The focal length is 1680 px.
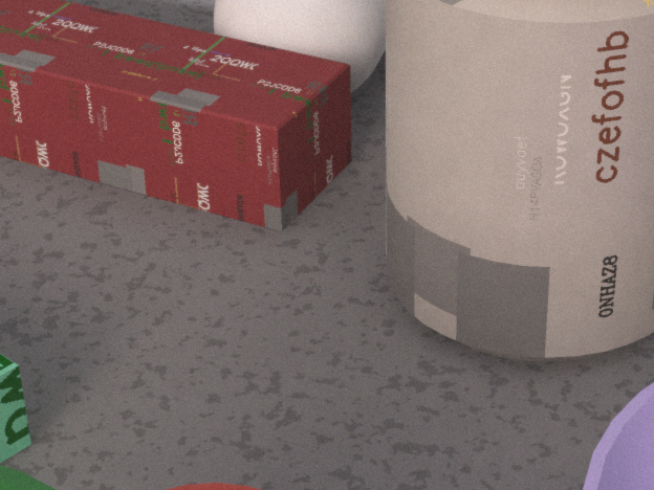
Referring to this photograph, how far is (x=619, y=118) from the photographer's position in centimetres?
40.8

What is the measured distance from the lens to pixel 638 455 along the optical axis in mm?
385

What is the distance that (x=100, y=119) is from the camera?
52.2cm

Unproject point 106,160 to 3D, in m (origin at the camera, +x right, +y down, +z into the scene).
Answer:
(-0.069, -0.026, 0.530)

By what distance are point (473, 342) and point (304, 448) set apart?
0.186 feet

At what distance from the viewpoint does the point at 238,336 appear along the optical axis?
18.38 inches

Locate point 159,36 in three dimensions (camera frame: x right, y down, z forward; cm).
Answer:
(-5.4, -6.7, 54.3)

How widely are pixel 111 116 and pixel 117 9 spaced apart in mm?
136

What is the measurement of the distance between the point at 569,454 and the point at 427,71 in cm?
10.3

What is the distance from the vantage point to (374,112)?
0.57 meters

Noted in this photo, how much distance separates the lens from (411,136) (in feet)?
1.42

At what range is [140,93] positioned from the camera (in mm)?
510

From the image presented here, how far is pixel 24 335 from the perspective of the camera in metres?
0.47

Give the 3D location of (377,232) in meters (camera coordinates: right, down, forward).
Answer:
(0.015, -0.004, 0.510)

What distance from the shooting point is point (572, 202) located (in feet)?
1.38

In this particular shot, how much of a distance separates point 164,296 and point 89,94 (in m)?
0.07
